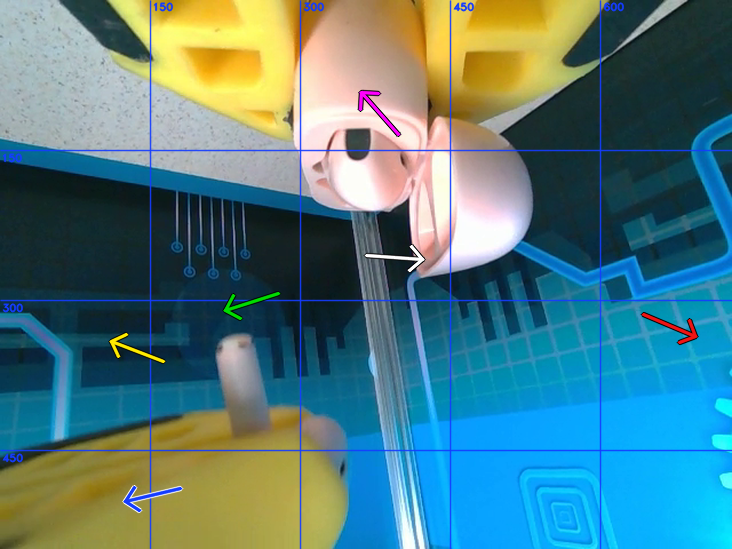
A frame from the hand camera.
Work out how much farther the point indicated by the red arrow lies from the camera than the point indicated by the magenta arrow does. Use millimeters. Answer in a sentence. The point indicated by the red arrow sits 408 mm further back.
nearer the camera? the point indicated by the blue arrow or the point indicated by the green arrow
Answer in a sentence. The nearer one is the point indicated by the blue arrow.
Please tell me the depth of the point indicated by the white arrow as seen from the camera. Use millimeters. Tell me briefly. Looks like 85 mm.
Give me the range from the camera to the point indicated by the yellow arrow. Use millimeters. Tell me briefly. Close to 589 mm.
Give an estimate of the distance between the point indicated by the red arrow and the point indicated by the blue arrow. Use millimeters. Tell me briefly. Close to 561 mm.
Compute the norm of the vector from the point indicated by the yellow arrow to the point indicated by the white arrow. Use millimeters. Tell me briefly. About 621 mm apart.
